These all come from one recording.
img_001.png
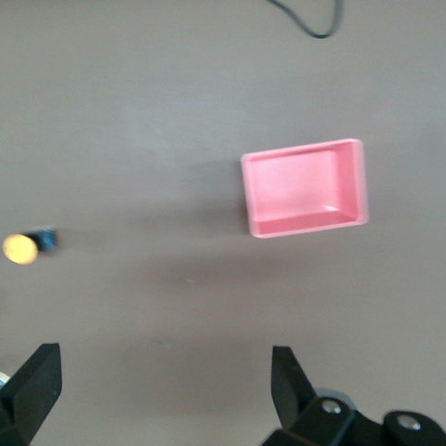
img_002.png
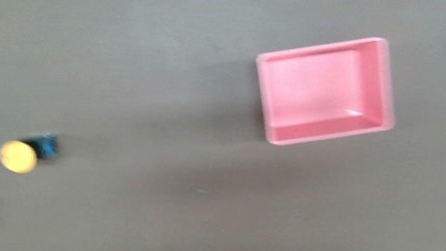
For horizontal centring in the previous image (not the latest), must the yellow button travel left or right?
Right
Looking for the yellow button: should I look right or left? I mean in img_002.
Left
